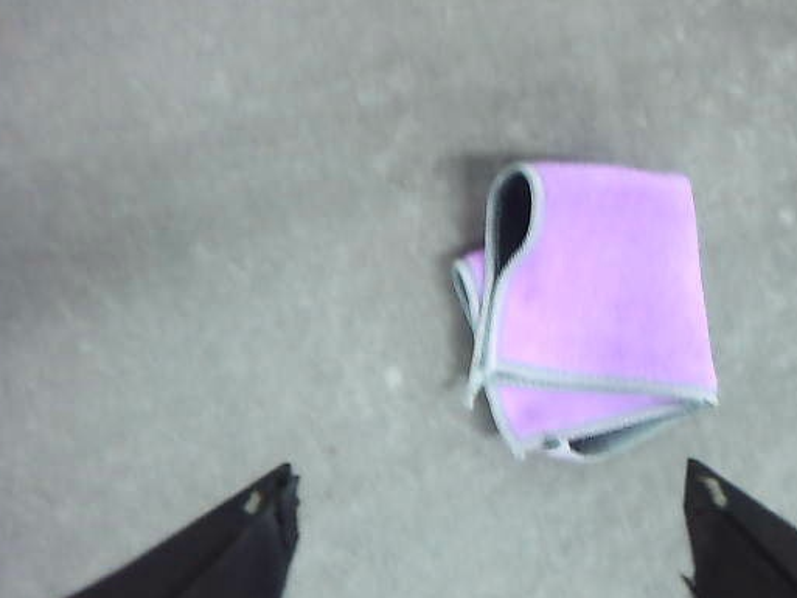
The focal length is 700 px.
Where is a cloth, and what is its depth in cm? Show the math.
Location: (581, 294)
Endpoints: (563, 164), (600, 455)
Span in pixels = sqrt((600 - 563)**2 + (455 - 164)**2) = 293 px
Real span ~ 14.4 cm
Distance from the camera = focal length * real span / span in pixels = 700 * 14.4 / 293 = 34.4 cm
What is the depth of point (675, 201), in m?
0.367
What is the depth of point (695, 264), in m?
0.372
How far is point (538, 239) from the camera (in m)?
0.323
